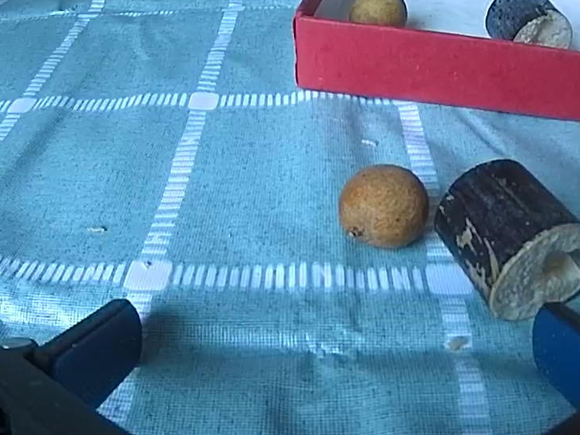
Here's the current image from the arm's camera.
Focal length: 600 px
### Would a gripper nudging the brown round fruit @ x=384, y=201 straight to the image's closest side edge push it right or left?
right

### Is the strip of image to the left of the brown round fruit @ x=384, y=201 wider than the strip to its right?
yes

